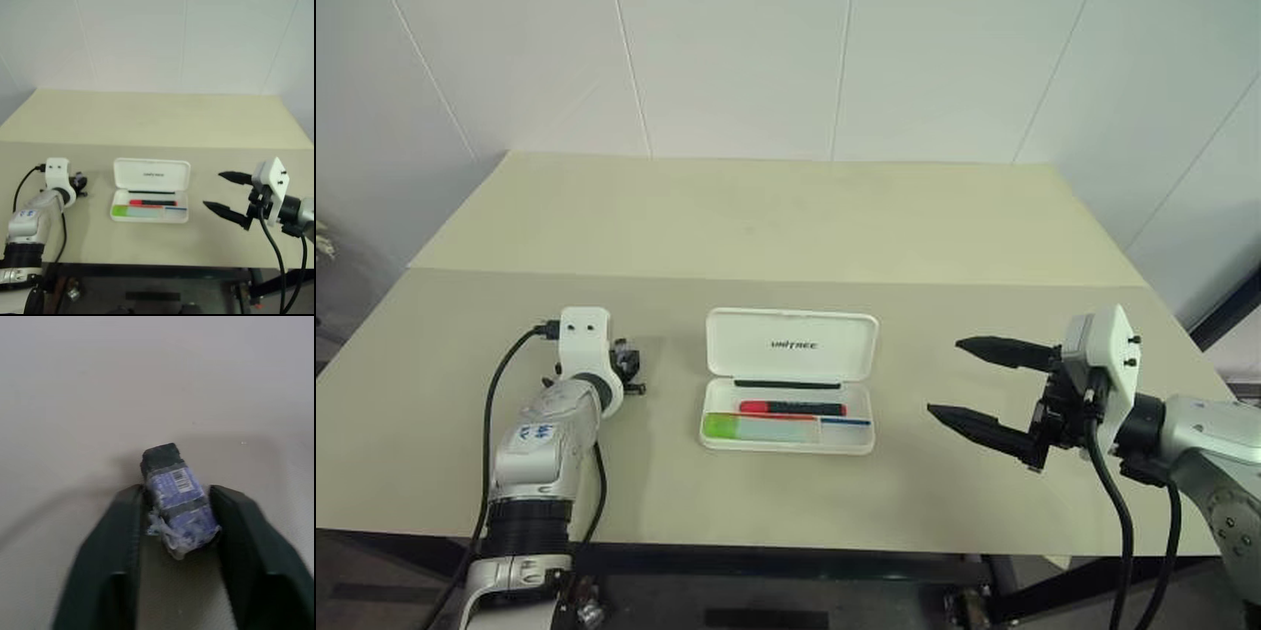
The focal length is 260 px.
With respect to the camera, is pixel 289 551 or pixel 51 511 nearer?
pixel 289 551

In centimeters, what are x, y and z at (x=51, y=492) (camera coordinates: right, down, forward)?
(-4.2, 0.8, 10.2)

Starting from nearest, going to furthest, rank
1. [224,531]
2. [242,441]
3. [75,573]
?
[75,573], [224,531], [242,441]

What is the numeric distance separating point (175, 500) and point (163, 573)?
2.5cm

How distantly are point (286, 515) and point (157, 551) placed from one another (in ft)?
0.170

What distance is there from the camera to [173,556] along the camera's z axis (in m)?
0.087

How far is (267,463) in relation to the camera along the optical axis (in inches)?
4.41

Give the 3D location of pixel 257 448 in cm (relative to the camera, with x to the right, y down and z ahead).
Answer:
(4.5, -1.1, 11.5)

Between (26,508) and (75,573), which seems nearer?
(75,573)

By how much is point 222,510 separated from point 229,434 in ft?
0.142

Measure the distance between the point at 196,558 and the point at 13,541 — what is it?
6.5cm

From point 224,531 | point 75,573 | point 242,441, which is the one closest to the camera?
point 75,573

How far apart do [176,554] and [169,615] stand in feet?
0.060

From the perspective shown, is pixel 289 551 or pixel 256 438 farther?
pixel 256 438

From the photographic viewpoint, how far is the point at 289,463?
0.113 m

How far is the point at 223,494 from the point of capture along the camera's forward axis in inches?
3.60

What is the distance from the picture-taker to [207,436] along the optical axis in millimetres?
116

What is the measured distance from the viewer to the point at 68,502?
0.329 feet

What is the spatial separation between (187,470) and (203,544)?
0.029m

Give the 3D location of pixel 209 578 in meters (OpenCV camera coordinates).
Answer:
(0.018, 0.035, 0.085)

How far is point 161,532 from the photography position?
0.087 metres

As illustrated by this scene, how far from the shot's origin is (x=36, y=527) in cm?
9.4

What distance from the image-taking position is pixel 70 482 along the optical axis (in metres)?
0.105
